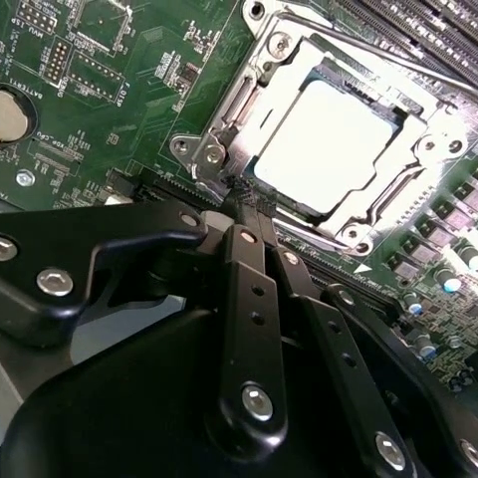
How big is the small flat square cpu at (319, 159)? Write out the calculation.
Actual size ≈ 4.3 cm
Opposite edges: (294, 198), (358, 102)
Size in pixels = √((358 - 294)² + (198 - 102)²) = 115 px
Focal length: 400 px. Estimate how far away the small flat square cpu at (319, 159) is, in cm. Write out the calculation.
Depth = focal length × actual size / size in pixels = 400 × 4.3 / 115 = 15.0 cm
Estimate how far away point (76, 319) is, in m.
0.071
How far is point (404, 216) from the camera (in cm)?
17.2
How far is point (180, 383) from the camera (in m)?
0.069
